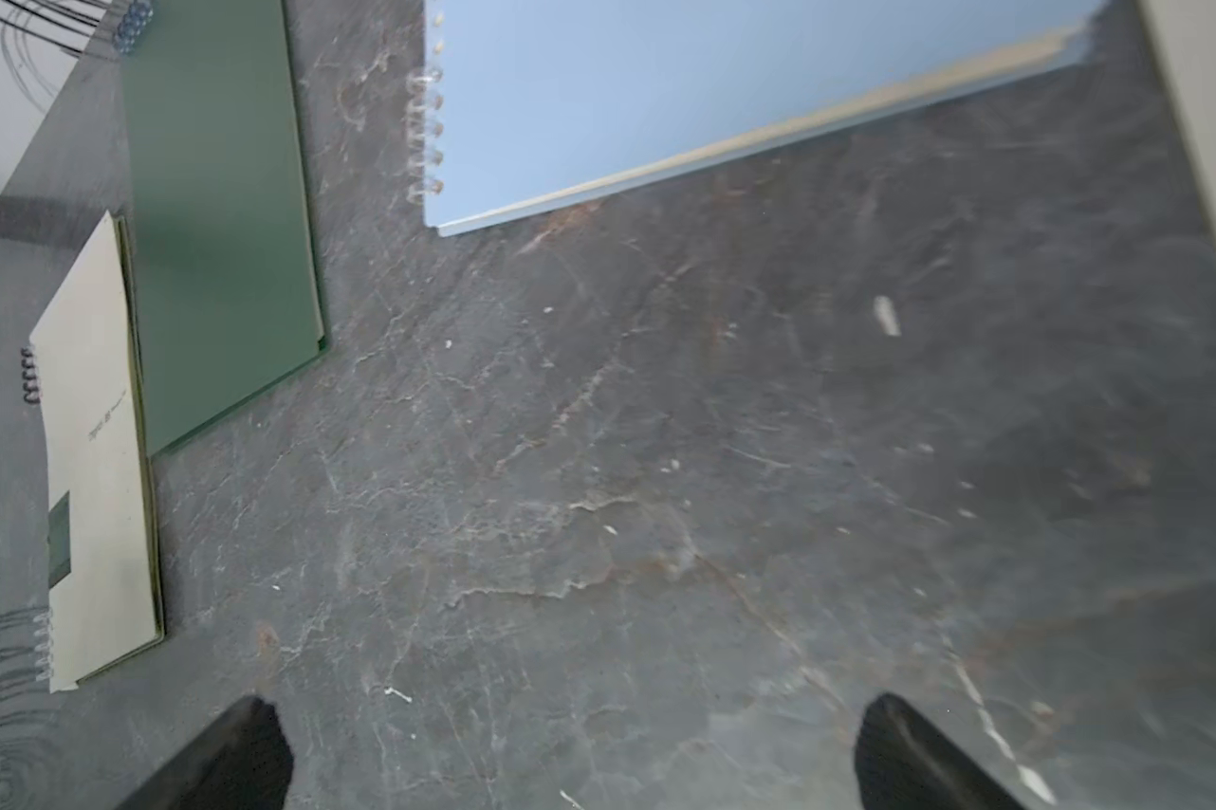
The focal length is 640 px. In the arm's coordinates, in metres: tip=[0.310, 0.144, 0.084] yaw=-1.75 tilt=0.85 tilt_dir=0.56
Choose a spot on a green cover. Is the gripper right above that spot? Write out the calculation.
Green cover: pixel (226, 286)
Spot straight below the gripper: (763, 623)
Error right in the image ≈ -0.282 m
Error up in the image ≈ 0.117 m
Image right, in the arm's axes = (cos(yaw), sin(yaw)) = (cos(-1.75), sin(-1.75)) = (-0.178, -0.984)
Image up, in the arm's axes = (-sin(yaw), cos(yaw)) = (0.984, -0.178)
Move = error right * image right + error up * image up = -0.282 * (-0.178, -0.984) + 0.117 * (0.984, -0.178) = (0.165, 0.257) m
Goal = tip + move = (0.310, 0.144) + (0.165, 0.257) = (0.475, 0.401) m
Distance to move = sqrt(0.165^2 + 0.257^2) = 0.305 m
Lined up (within 0.02 m)? 0.305 >= 0.02, so no
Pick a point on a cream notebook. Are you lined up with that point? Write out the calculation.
Cream notebook: pixel (106, 622)
Spot straight below the gripper: (763, 623)
Error right in the image ≈ -0.418 m
Error up in the image ≈ -0.062 m
Image right, in the arm's axes = (cos(yaw), sin(yaw)) = (cos(-1.75), sin(-1.75)) = (-0.178, -0.984)
Image up, in the arm's axes = (-sin(yaw), cos(yaw)) = (0.984, -0.178)
Move = error right * image right + error up * image up = -0.418 * (-0.178, -0.984) + (-0.062) * (0.984, -0.178) = (0.013, 0.422) m
Goal = tip + move = (0.310, 0.144) + (0.013, 0.422) = (0.323, 0.566) m
Distance to move = sqrt(0.013^2 + 0.422^2) = 0.422 m
Lined up (within 0.02 m)? 0.422 >= 0.02, so no
